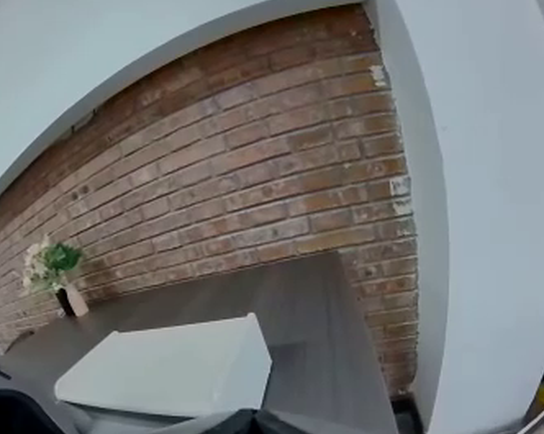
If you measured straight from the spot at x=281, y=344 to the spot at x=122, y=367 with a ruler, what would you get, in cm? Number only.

22.5

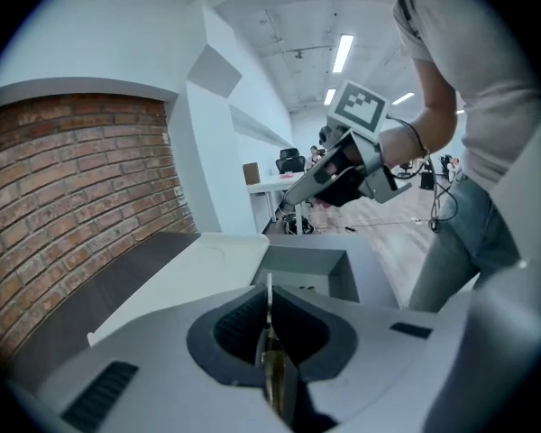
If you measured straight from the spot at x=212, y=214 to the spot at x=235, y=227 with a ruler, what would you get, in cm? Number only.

21.1

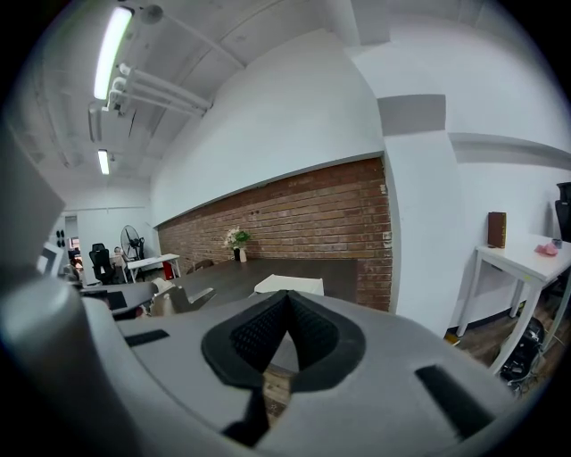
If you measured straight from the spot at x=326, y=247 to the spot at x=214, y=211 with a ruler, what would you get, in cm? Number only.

142.0

